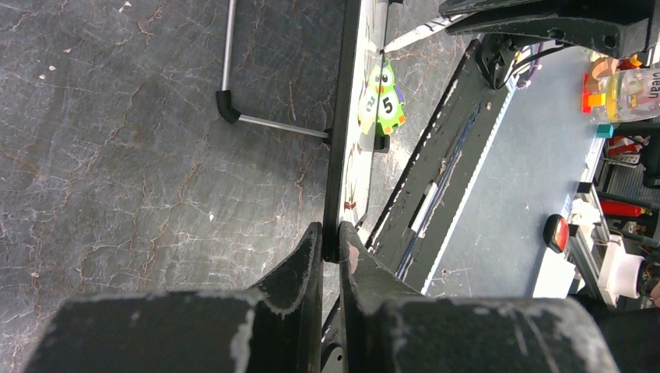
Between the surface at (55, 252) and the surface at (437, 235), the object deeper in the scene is the surface at (437, 235).
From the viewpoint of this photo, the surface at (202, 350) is 3.1 centimetres away.
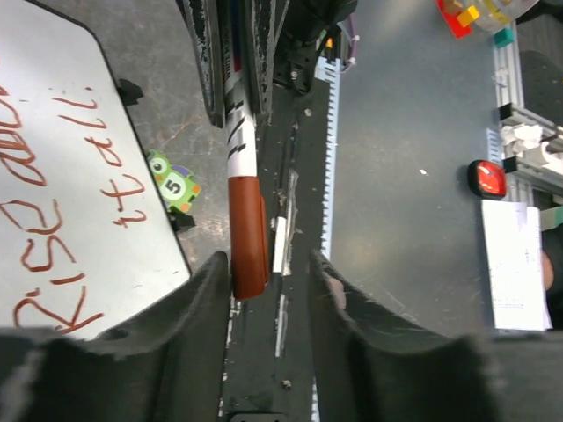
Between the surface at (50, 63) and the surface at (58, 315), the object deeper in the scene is the surface at (50, 63).
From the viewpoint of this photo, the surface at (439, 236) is 60.3 centimetres away.
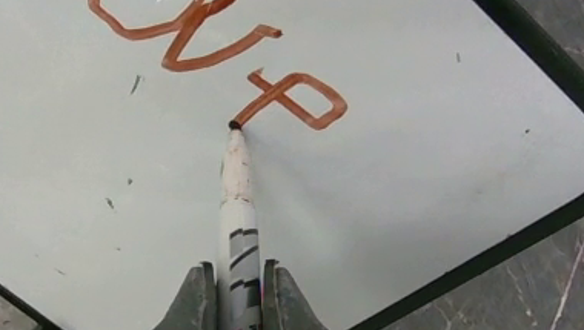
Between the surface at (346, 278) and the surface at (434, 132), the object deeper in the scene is the surface at (346, 278).
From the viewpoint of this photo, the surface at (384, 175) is 17.9 centimetres away.
